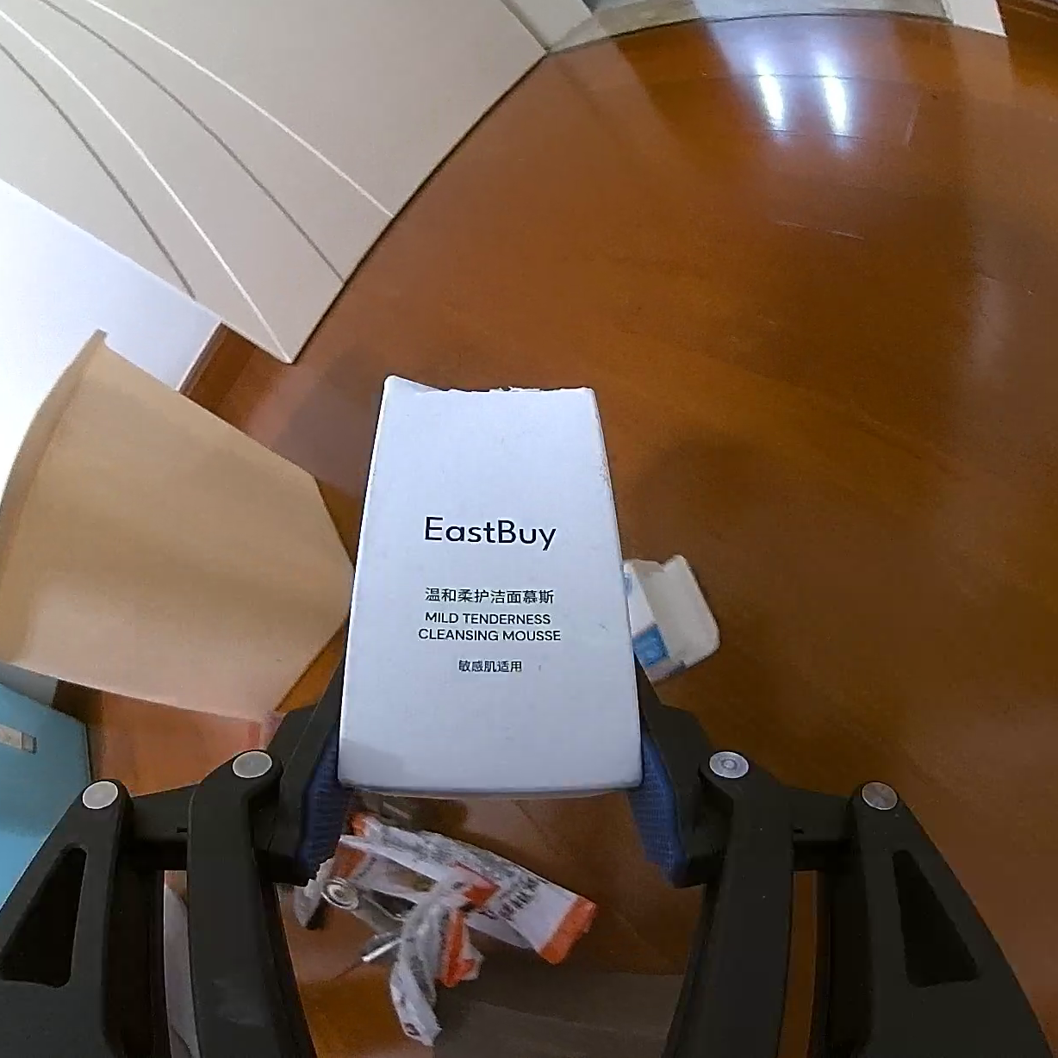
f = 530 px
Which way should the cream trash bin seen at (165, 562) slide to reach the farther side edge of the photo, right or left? right
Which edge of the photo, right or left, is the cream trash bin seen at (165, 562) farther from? right
